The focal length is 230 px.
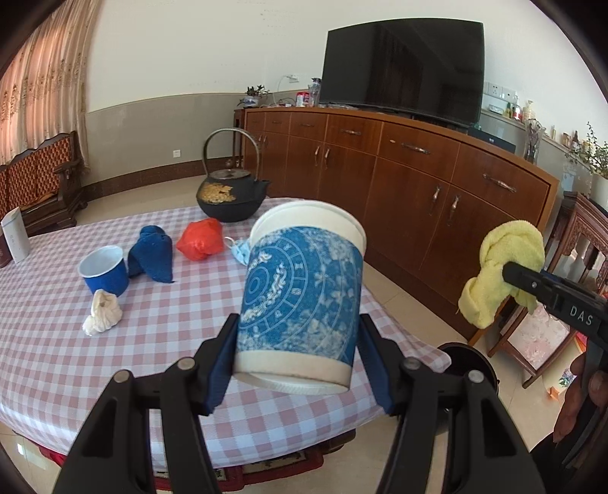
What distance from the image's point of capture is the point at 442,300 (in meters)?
0.867

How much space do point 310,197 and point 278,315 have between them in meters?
1.434

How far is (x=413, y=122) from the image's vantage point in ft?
2.454

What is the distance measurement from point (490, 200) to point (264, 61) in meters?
2.779

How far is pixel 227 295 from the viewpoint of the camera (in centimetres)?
29.3

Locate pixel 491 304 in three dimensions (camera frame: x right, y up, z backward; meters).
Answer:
(0.148, -0.035, -0.128)

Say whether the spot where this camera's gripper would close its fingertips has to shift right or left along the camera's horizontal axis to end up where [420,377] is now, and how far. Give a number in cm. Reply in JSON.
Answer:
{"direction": "right", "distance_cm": 4.2}

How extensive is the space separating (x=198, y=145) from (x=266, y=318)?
2.733 m

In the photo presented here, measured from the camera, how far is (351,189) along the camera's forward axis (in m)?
1.152

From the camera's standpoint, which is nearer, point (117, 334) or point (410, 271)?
point (117, 334)

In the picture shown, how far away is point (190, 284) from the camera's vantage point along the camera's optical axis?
0.304m

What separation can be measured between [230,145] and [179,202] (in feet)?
3.703

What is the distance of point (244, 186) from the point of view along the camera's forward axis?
0.426 metres

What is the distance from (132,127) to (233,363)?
106.08 inches

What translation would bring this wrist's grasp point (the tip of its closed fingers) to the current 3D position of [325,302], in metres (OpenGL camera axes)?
(0.011, 0.018, 0.043)

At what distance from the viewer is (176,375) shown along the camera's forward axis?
0.210ft

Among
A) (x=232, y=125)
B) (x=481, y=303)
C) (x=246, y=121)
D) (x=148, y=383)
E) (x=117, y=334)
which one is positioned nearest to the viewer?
(x=148, y=383)

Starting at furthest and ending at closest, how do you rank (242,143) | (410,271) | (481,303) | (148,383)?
(242,143) > (410,271) > (481,303) > (148,383)

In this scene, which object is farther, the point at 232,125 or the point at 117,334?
the point at 232,125

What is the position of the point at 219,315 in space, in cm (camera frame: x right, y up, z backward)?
(-9.4, -6.8, -26.4)

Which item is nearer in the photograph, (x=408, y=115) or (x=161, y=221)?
(x=161, y=221)

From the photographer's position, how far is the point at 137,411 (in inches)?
1.98

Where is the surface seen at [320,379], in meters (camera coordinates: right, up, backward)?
(0.008, -0.042, -0.073)

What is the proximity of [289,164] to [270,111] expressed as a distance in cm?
50.6

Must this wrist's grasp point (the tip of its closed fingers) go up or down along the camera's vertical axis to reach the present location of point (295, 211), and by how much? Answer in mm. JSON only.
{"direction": "up", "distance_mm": 57}

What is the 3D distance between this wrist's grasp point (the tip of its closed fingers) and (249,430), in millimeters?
123

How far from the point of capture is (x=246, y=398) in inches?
7.18
